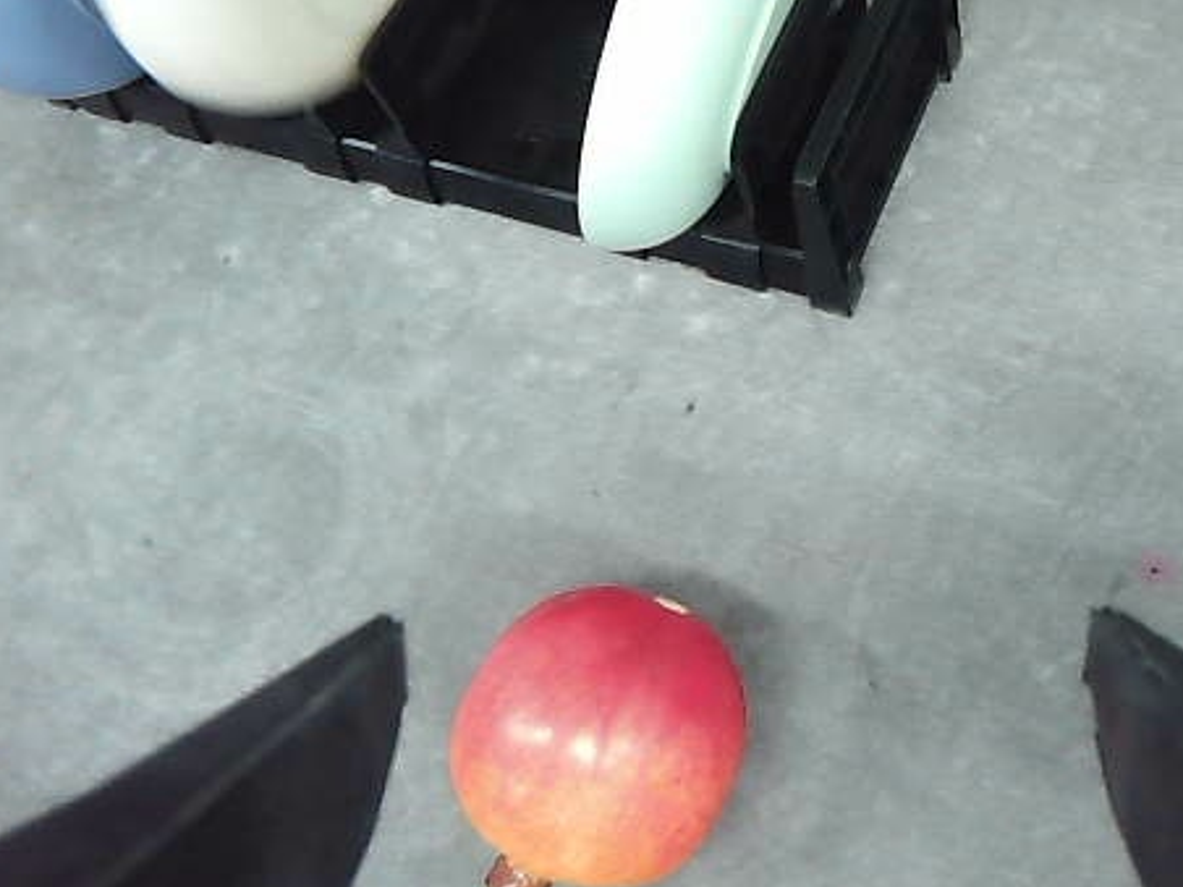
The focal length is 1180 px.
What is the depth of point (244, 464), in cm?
43.9
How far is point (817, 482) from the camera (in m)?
0.39
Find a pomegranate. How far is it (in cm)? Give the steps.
Pixel: (600, 736)
Endpoints: (451, 778), (747, 701)
Size in pixels = √((747 − 451)² + (778 − 701)²) = 306 px
Actual size ≈ 8.1 cm
Depth = focal length × actual size ÷ size in pixels = 1180 × 8.1 ÷ 306 = 31.2 cm
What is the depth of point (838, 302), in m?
0.41
